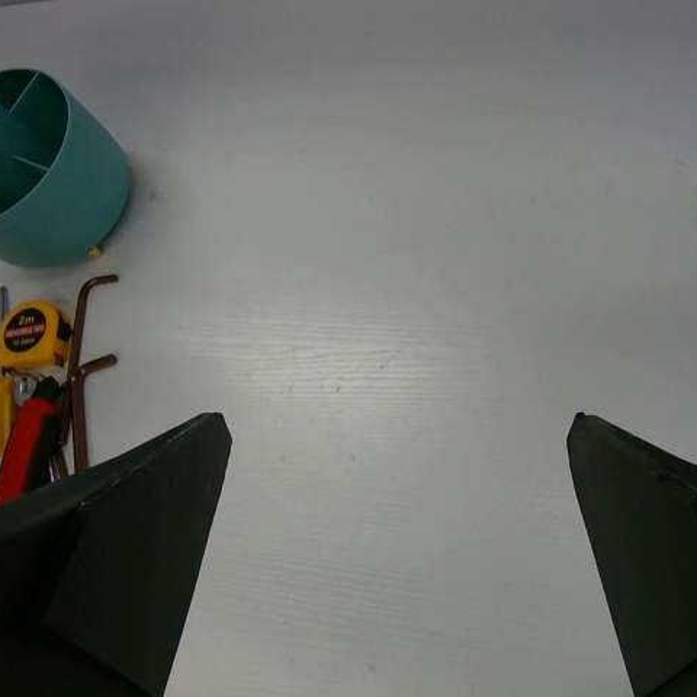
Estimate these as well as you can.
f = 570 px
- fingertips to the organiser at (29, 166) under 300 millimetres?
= No
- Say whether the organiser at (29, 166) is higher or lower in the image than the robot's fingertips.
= Higher
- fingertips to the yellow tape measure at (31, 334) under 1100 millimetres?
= Yes
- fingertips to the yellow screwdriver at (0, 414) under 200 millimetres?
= No
